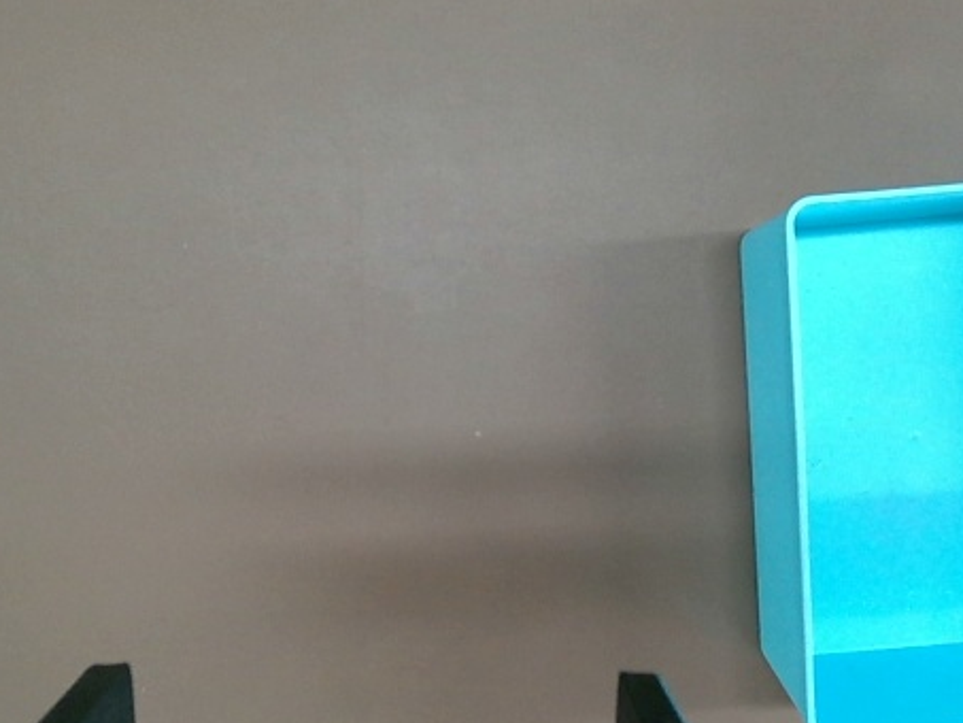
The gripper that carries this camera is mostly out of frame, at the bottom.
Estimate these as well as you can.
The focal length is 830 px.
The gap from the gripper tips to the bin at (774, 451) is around 414 millimetres.
